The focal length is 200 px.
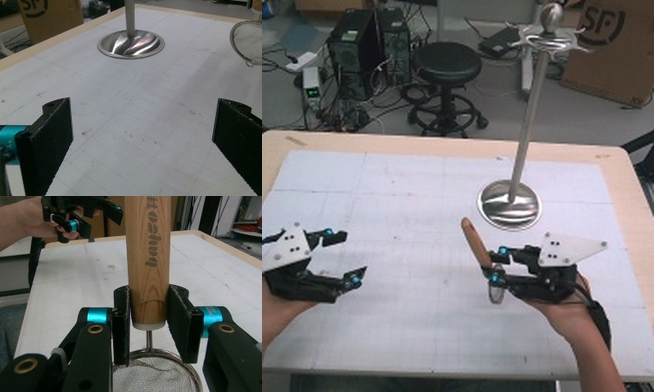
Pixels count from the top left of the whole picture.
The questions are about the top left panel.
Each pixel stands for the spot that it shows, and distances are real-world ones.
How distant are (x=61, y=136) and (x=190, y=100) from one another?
239 millimetres

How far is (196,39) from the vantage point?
45.6 cm

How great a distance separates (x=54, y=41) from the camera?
471 millimetres

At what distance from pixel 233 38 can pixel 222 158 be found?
0.172 meters

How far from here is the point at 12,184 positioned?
20.0 cm

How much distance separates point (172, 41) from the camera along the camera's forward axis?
1.479ft

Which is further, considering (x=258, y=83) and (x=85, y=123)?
(x=258, y=83)

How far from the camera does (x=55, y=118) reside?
8.4 centimetres

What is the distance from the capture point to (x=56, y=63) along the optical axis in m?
0.393

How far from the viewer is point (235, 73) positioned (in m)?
0.349

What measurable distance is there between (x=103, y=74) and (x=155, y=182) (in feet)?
0.696

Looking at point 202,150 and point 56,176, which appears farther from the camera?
point 202,150

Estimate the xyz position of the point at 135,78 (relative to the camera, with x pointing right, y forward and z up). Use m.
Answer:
(0.008, 0.342, 0.033)

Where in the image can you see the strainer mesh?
(257, 42)

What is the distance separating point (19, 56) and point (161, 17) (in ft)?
1.277

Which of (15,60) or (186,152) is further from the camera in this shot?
(15,60)

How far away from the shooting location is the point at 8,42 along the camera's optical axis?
2025mm

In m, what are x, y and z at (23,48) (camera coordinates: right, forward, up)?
(-1.042, 1.901, 0.483)
